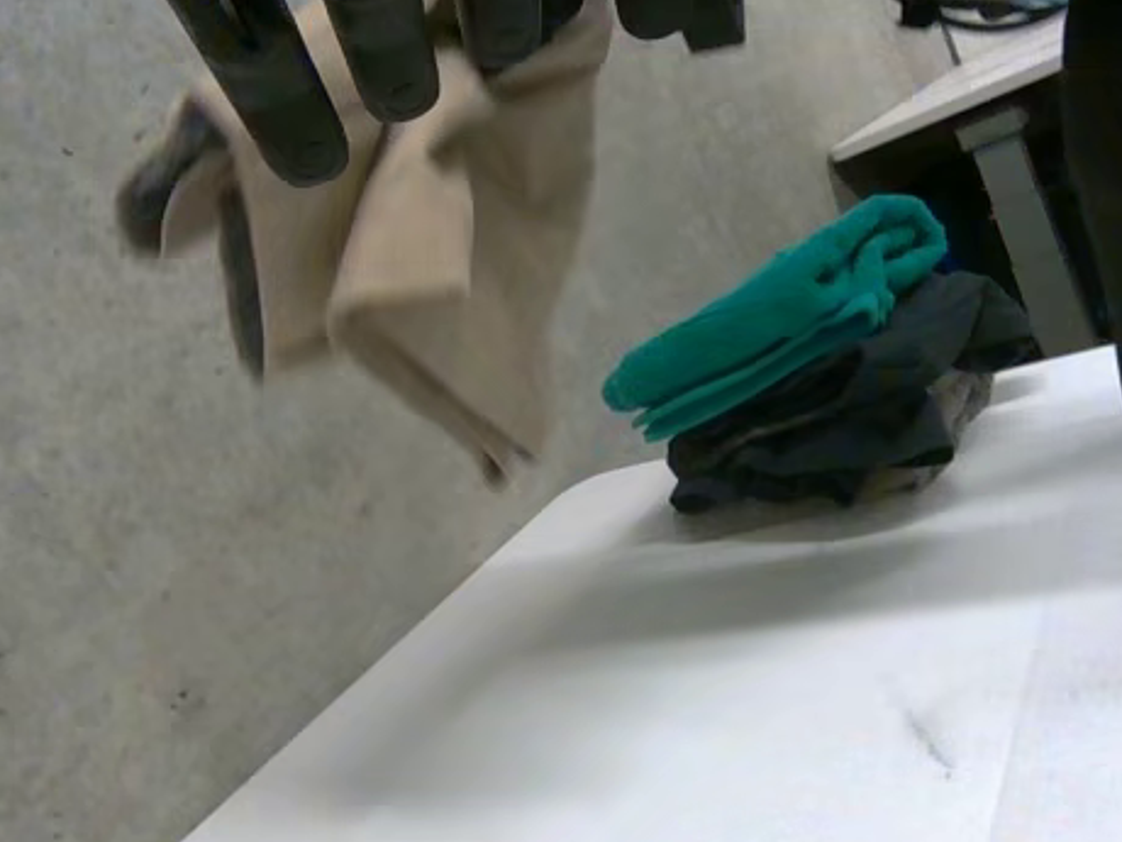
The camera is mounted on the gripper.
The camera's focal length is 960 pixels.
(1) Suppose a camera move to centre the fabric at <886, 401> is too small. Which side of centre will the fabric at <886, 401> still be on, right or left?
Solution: Right.
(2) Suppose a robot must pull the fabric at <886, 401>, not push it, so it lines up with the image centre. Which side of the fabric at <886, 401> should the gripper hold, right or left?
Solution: Left.
